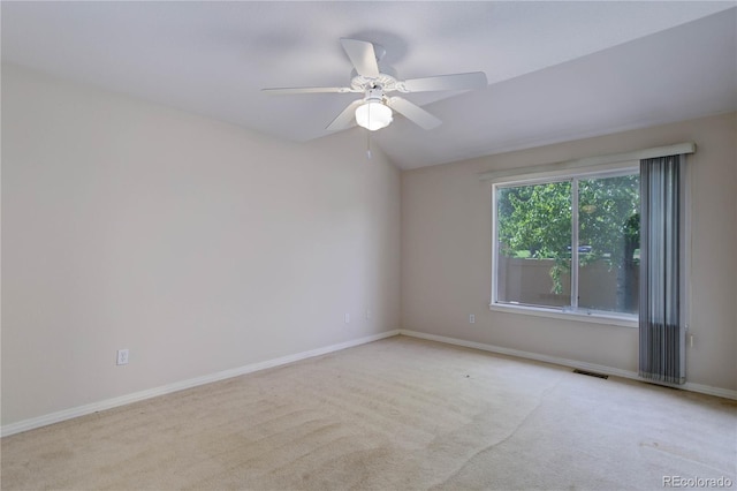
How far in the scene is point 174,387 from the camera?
3246 mm

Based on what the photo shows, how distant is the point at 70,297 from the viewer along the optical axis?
273cm

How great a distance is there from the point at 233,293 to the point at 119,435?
4.86 feet

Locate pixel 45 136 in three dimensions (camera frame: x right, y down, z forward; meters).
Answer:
(-2.28, -0.77, 2.63)

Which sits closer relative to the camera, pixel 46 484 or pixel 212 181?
pixel 46 484

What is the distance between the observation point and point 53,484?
1949mm

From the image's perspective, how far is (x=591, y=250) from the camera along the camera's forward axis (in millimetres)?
4031

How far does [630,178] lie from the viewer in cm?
378

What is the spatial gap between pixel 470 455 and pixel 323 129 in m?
3.14

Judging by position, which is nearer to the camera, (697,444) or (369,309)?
(697,444)

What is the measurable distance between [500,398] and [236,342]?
8.24 ft

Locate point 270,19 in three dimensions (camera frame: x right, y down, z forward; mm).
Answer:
(-543, -1248, 2055)

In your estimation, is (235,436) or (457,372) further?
(457,372)

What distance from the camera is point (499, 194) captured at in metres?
4.78

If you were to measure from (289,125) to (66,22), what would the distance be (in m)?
1.85

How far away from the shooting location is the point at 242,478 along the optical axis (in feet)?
6.61

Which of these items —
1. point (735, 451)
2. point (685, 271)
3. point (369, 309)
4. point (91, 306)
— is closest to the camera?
point (735, 451)

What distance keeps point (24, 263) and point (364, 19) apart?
2745mm

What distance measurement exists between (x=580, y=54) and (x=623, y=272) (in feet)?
7.89

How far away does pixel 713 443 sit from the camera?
2.43 meters

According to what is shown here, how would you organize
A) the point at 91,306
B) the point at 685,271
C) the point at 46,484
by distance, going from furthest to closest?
1. the point at 685,271
2. the point at 91,306
3. the point at 46,484

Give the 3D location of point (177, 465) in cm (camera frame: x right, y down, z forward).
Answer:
(-109, 126, 213)

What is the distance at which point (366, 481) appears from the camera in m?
2.00
